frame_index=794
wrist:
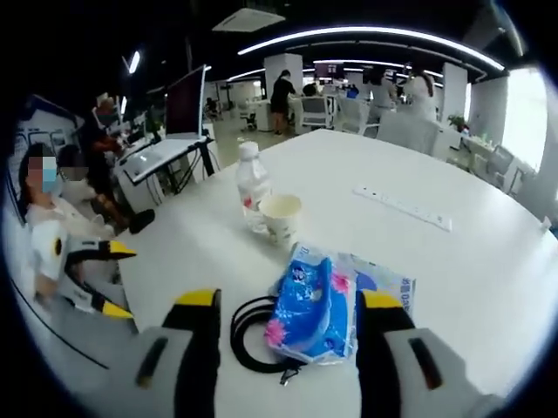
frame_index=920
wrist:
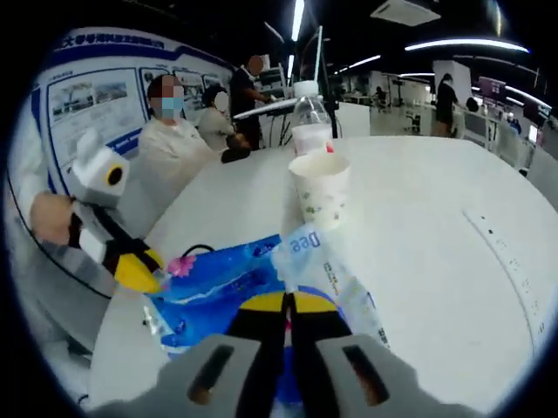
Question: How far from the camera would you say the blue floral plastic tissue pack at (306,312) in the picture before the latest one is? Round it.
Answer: About 20 centimetres.

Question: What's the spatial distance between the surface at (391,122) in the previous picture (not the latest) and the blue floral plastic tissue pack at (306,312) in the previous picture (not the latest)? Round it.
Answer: About 134 centimetres.

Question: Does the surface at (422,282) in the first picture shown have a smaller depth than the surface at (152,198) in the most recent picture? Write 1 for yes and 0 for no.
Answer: 1

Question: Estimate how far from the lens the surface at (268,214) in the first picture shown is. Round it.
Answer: About 29 centimetres.

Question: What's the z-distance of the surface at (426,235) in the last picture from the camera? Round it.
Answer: About 18 centimetres.

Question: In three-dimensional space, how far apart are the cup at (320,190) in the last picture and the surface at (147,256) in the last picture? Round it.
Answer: About 21 centimetres.

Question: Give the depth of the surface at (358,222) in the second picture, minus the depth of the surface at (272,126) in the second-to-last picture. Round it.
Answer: -371 centimetres.

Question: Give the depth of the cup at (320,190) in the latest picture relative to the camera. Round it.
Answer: About 19 centimetres.

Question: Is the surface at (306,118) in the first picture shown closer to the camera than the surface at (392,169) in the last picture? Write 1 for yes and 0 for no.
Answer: 0

